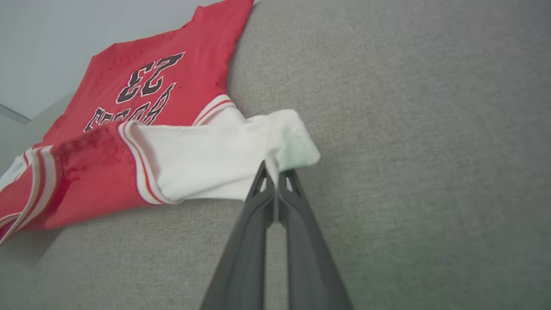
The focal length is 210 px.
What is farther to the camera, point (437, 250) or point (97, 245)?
point (97, 245)

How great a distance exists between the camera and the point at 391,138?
0.431ft

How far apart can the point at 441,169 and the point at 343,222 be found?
62mm

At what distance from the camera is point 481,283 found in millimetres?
90

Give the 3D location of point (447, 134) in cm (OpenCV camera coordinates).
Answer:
(10.3, -1.1, 12.2)

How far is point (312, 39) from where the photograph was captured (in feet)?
0.660

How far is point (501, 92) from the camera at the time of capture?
0.400 ft

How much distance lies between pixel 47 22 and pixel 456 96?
823 millimetres

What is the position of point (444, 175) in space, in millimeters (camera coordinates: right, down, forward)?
(94, 13, 113)

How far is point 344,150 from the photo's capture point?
0.138 metres

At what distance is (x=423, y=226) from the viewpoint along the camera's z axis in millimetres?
107

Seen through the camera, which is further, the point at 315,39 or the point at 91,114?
the point at 91,114

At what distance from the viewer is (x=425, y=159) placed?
120 mm

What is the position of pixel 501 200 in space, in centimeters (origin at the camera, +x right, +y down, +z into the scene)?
(11.3, 2.4, 9.9)

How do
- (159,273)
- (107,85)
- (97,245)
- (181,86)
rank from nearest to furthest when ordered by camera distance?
(159,273), (97,245), (181,86), (107,85)

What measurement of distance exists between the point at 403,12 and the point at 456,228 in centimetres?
18.4

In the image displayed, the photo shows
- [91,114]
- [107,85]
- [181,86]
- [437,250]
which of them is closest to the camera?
[437,250]

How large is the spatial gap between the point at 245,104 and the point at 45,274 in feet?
0.819

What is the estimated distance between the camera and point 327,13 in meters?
0.217

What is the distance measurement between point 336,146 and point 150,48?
366 millimetres

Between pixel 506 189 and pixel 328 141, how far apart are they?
95 mm

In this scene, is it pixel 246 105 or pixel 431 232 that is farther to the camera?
pixel 246 105

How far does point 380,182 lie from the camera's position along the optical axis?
123 millimetres
